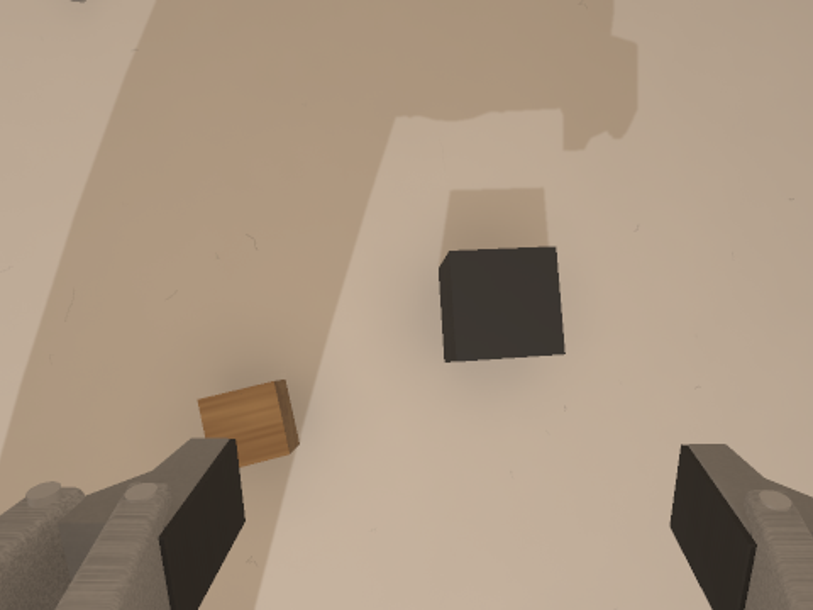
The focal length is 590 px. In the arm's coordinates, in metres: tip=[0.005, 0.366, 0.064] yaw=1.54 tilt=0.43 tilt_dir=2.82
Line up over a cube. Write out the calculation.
Cube: at (500, 304)
Spot straight below the gripper: (413, 416)
Offset right in the picture: about 0.030 m
Offset up in the picture: about 0.047 m
Picture right, in the arm's axes = (cos(yaw), sin(yaw)) = (cos(1.54), sin(1.54)) = (0.031, 1.000)
Picture up, in the arm's axes = (-sin(yaw), cos(yaw)) = (-1.000, 0.031)
Move = offset right * picture right + offset up * picture up = 0.030 * (0.031, 1.000) + 0.047 * (-1.000, 0.031) = (-0.046, 0.031) m
New position = tip + move = (0.005, 0.366) + (-0.046, 0.031) = (-0.041, 0.397) m
Distance to move = sqrt((-0.046)^2 + 0.031^2) = 0.055 m
Lined up before moving (within 0.02 m)? 0.055 >= 0.02, so no
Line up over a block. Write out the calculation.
Block: at (253, 421)
Spot straight below the gripper: (413, 416)
Offset right in the picture: about -0.064 m
Offset up in the picture: about 0.000 m
Picture right, in the arm's axes = (cos(yaw), sin(yaw)) = (cos(1.54), sin(1.54)) = (0.031, 1.000)
Picture up, in the arm's axes = (-sin(yaw), cos(yaw)) = (-1.000, 0.031)
Move = offset right * picture right + offset up * picture up = -0.064 * (0.031, 1.000) + 0.000 * (-1.000, 0.031) = (-0.002, -0.064) m
New position = tip + move = (0.005, 0.366) + (-0.002, -0.064) = (0.003, 0.302) m
Distance to move = sqrt((-0.002)^2 + (-0.064)^2) = 0.064 m
Lined up before moving (within 0.02 m)? 0.064 >= 0.02, so no
